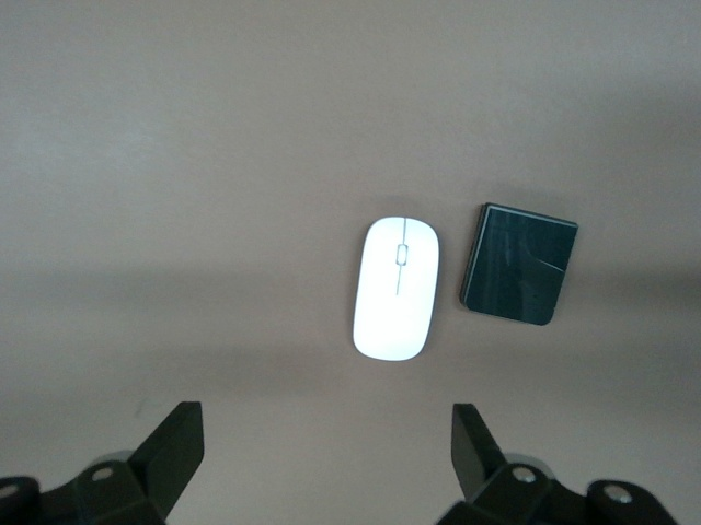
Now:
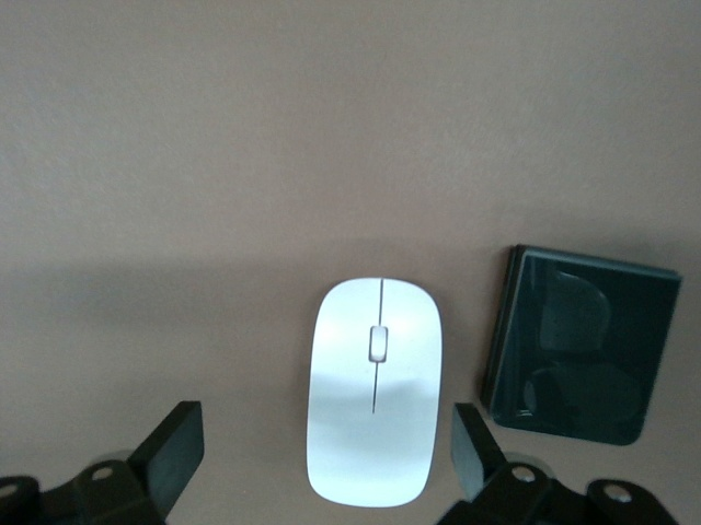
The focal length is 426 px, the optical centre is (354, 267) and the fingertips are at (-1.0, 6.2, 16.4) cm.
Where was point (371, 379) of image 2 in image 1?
[396, 274]
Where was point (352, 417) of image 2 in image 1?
[384, 298]
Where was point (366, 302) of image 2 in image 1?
[395, 230]
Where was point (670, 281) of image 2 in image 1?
[572, 228]
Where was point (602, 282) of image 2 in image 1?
[533, 227]
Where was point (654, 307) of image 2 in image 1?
[562, 243]
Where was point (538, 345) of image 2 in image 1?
[494, 263]
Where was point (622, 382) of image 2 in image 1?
[542, 287]
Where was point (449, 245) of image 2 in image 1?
[446, 201]
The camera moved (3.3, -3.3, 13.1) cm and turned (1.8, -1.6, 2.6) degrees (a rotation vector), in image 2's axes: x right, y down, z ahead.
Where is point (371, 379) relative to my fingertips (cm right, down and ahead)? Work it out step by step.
Match in image 1: (396, 274)
Lens distortion: small
Corrected for the turn = (396, 274) rotated by (-1.8, 1.6, -2.6) degrees = (409, 285)
Disparity in y = 285 − 379 = -94 px
Pixels from centre = 285 − 267 = 18 px
Depth = (focal length × move down − pixels from centre × move ahead) / disparity = (426 × (-3.3) − 18 × 13.1) / (-94) = (-1405.8 − 235.8) / (-94) = -1641.6 / (-94) = 17.5 cm
Right of the camera = (x − centre x) × depth / focal length = (371 − 354) × 17.5 / 426 = 0.7 cm
Down from the camera = (y − centre y) × depth / focal length = (379 − 267) × 17.5 / 426 = 4.6 cm
From the fingertips = (right, down, depth) − fingertips = (0.7, 4.6, 17.5) − (-1.0, 6.2, 16.4) = (1.7, -1.6, 1.1) cm
Between the fingers? maybe
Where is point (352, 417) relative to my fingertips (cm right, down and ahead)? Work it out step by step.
Match in image 1: (384, 298)
Lens distortion: small
Corrected for the turn = (384, 298) rotated by (-1.8, 1.6, -2.6) degrees = (398, 310)
Disparity in y = 310 − 417 = -107 px
Pixels from centre = 310 − 267 = 43 px
Depth = (focal length × move down − pixels from centre × move ahead) / disparity = (426 × (-3.3) − 43 × 13.1) / (-107) = (-1405.8 − 563.3) / (-107) = -1969.1 / (-107) = 18.4 cm
Right of the camera = (x − centre x) × depth / focal length = (352 − 354) × 18.4 / 426 = -0.1 cm
Down from the camera = (y − centre y) × depth / focal length = (417 − 267) × 18.4 / 426 = 6.5 cm
From the fingertips = (right, down, depth) − fingertips = (-0.1, 6.5, 18.4) − (-1.0, 6.2, 16.4) = (0.9, 0.3, 2.0) cm
Between the fingers? no
